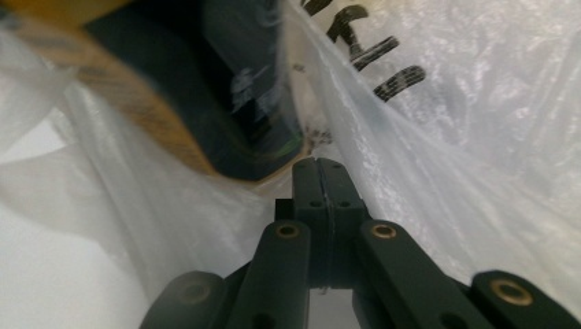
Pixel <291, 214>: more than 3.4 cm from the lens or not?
Yes.

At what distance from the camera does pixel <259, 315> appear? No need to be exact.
5 cm.

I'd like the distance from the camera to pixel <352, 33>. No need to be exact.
18 cm.

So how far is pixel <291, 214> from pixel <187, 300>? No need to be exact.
4 cm.

